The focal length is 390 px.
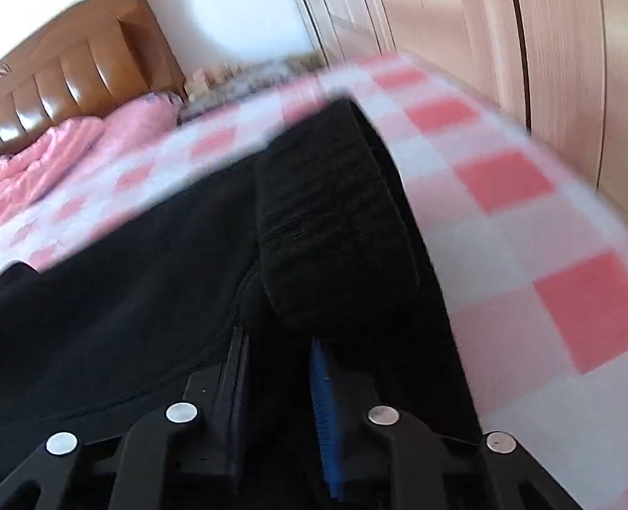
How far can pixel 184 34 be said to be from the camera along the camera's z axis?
1.474m

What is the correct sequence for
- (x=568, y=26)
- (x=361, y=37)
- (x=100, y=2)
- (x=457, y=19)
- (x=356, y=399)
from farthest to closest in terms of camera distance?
(x=100, y=2) > (x=361, y=37) > (x=457, y=19) > (x=568, y=26) > (x=356, y=399)

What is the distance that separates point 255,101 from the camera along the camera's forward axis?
463 millimetres

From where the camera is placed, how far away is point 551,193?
0.647 ft

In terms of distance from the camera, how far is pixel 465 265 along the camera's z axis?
0.601 ft

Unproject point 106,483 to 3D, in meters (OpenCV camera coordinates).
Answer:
(-0.041, 0.048, 0.061)

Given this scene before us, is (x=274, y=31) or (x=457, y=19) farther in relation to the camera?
(x=274, y=31)

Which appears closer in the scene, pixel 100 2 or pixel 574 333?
pixel 574 333

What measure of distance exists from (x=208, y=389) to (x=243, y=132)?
351 mm

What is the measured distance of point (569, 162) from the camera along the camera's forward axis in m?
0.225

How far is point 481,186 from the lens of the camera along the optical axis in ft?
0.724

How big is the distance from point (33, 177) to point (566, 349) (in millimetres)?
1338

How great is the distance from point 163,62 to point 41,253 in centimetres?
143.4

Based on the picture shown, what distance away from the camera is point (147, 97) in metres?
1.394

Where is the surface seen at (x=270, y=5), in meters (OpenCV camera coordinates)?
(-0.166, -1.097, 1.447)

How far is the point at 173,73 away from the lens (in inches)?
59.19

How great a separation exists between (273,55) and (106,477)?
1.816 metres
